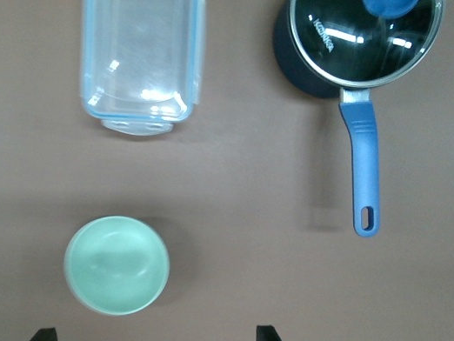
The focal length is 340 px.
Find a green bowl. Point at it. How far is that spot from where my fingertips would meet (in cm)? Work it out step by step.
Where the fingertips would meet: pixel (157, 332), depth: about 16.4 cm
Green bowl: pixel (117, 265), depth: about 48.8 cm
Forward = object depth - fingertip depth = 48.8 - 16.4 = 32.4 cm
Right of the fingertips: about -7.9 cm
Down from the fingertips: about 2.1 cm
Straight-line distance = sqrt(forward^2 + right^2 + down^2) = sqrt(32.4^2 + (-7.9)^2 + 2.1^2) = 33.4 cm
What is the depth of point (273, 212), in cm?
48.4
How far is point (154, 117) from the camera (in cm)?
42.0
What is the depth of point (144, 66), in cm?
43.2
